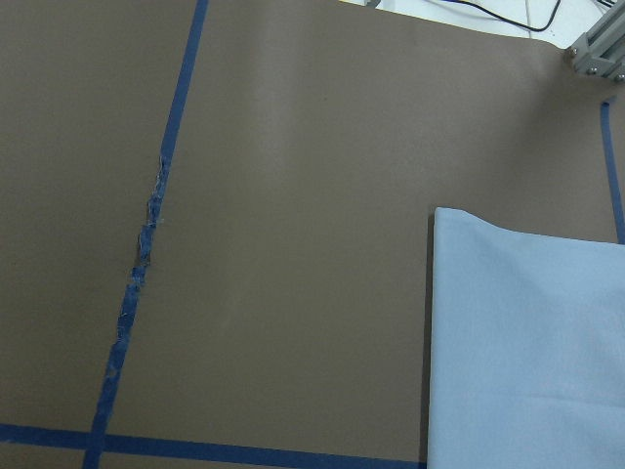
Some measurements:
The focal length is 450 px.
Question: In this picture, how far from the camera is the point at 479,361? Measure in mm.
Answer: 337 mm

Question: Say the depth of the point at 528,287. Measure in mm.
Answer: 366 mm

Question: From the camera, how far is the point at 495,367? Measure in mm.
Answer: 338 mm

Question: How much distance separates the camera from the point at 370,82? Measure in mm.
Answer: 409 mm

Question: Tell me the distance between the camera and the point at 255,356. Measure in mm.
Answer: 312 mm

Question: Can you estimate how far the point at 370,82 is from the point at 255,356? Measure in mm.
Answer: 258 mm

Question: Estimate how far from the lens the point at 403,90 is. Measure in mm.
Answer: 413 mm

